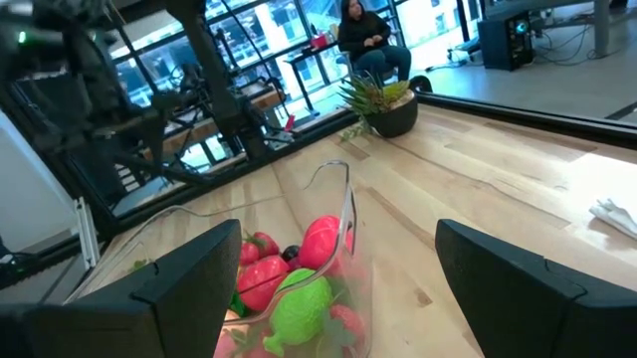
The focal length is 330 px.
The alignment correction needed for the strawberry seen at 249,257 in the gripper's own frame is 8.0 cm to the left and 13.7 cm down.
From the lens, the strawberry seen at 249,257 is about 33.3 cm away.
